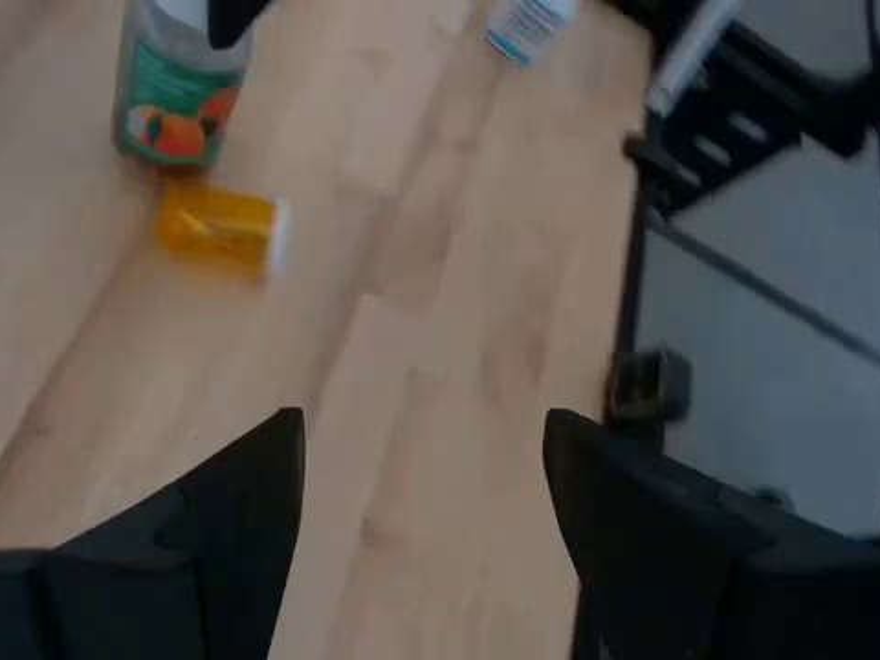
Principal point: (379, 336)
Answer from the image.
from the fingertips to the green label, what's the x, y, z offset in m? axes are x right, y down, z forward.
(-0.111, -0.141, 0.193)
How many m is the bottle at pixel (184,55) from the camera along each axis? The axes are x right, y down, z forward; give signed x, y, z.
(-0.093, -0.134, 0.282)
